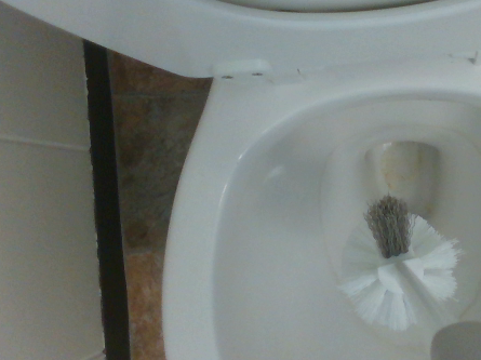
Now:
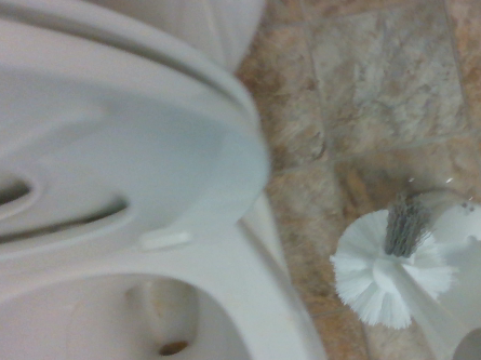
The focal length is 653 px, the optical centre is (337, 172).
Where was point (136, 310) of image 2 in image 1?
[370, 174]
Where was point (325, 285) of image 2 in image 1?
out of view
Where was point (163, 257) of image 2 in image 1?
out of view
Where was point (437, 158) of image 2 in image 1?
out of view
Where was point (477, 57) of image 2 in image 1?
out of view
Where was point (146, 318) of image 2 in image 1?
[377, 185]
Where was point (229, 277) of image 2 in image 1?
out of view
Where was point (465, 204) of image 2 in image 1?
out of view
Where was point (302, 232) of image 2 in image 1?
out of view
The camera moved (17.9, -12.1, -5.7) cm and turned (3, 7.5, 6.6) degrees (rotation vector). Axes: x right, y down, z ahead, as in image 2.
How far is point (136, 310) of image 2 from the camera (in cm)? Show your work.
Same point in image 1: (370, 174)
Lens distortion: small
Without the rotation = (370, 174) rotated by (-3, -7.5, -6.6) degrees = (287, 209)
Shift in x = 287 - 136 = 151 px
Pixels from centre = 287 - 337 = -50 px
Depth = (focal length * move right - pixels from centre * move ahead) / shift = (653 * 17.9 - (-50) * (-5.7)) / 151 = (11688.7 - 285) / 151 = 11403.7 / 151 = 75.5 cm
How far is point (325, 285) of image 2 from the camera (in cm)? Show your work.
Same point in image 1: out of view, so can't triangulate
Depth: about 88.8 cm
